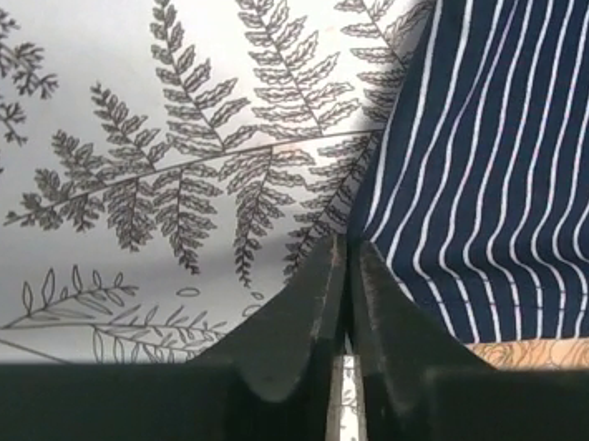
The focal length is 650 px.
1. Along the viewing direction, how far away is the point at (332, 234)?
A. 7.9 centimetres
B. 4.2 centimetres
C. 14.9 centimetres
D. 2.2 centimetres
C
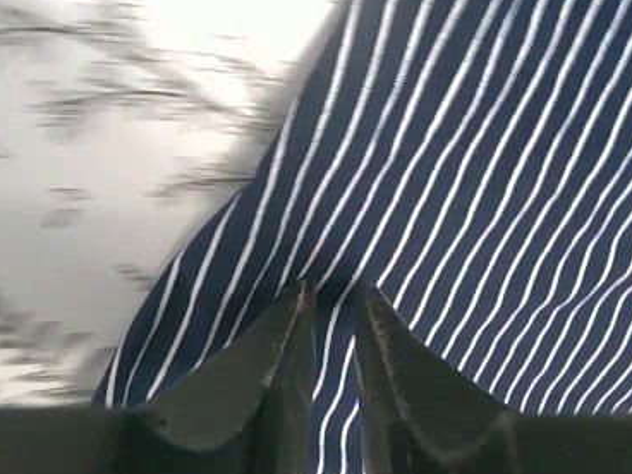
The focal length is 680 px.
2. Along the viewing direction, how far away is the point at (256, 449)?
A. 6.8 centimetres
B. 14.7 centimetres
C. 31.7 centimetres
A
